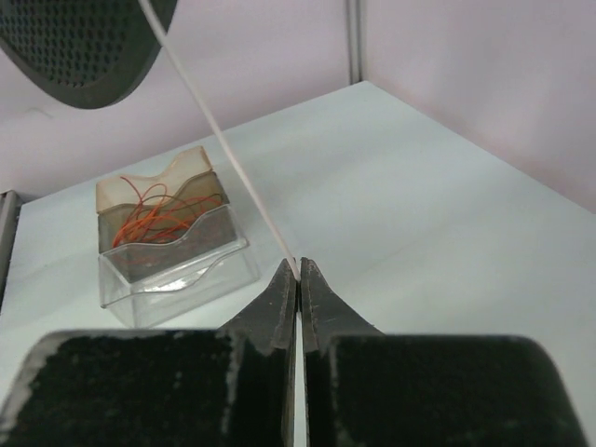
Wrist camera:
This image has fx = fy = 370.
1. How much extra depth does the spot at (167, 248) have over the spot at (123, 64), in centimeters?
33.4 centimeters
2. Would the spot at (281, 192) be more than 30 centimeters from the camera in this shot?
yes
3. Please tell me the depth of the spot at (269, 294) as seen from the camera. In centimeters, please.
10.4 centimeters
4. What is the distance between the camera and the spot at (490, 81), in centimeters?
50.3 centimeters
